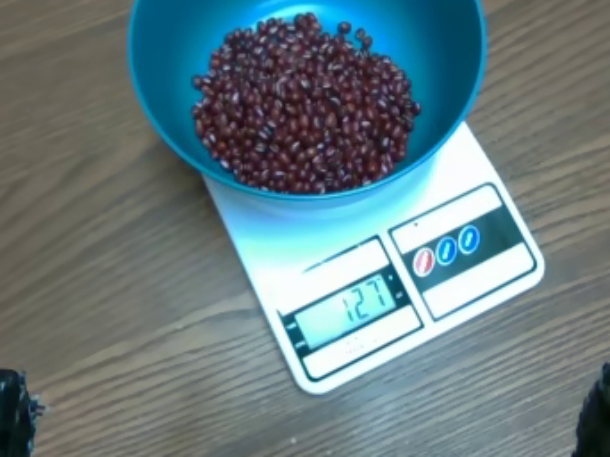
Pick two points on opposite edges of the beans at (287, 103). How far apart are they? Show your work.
Actual size ≈ 12.1 cm
Opposite edges: (197, 103), (416, 103)
Apparent size = 416 − 197 = 219 px
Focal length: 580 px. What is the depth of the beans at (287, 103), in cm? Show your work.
Distance = focal length × actual size ÷ apparent size = 580 × 12.1 ÷ 219 = 32.0 cm
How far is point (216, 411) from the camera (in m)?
0.314
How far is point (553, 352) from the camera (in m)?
0.322
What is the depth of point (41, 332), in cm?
32.8
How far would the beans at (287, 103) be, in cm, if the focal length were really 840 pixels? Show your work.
Distance = focal length × actual size ÷ apparent size = 840 × 12.1 ÷ 219 = 46.4 cm
